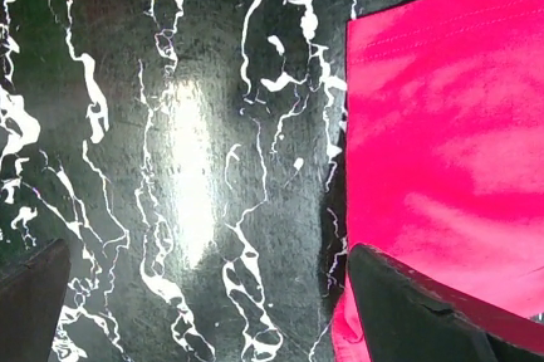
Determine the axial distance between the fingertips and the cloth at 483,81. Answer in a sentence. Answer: Moving straight along its axis, the tool tip reaches the level of the cloth at 483,81 after 0.106 m.
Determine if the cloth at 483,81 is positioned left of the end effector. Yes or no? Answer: No.
